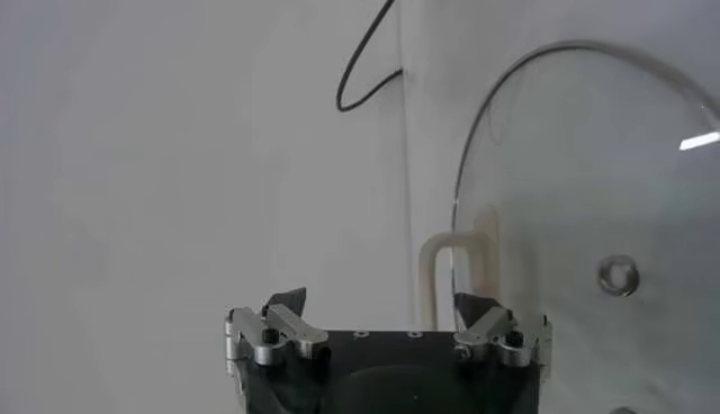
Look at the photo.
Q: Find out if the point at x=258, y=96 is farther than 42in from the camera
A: Nope
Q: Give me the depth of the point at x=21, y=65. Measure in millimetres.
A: About 542mm.
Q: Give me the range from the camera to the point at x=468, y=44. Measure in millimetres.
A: 294mm.
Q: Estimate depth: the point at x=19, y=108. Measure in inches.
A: Approximately 21.2in.
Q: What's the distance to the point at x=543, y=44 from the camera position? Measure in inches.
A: That's 7.5in.
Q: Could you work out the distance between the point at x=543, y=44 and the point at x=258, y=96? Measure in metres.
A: The distance is about 0.471m.
